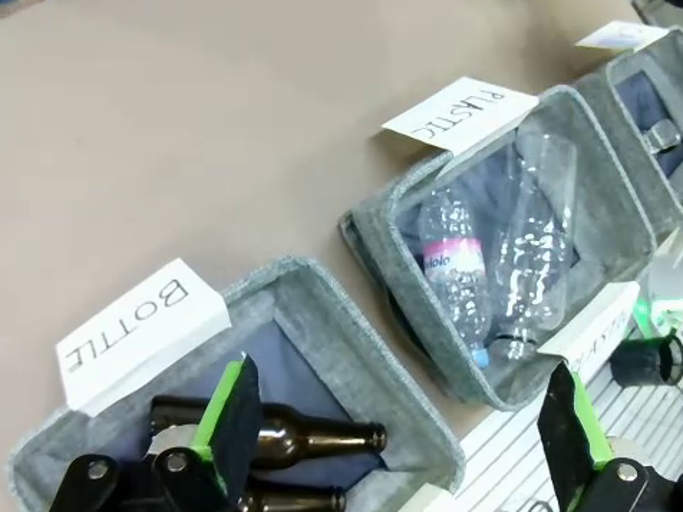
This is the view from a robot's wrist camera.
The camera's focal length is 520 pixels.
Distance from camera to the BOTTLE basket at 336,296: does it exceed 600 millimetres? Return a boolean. false
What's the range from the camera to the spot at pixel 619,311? about 467 millimetres
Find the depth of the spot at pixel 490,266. about 527 millimetres
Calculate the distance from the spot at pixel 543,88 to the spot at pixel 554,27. about 122 millimetres
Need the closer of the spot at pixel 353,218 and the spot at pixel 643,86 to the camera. the spot at pixel 353,218
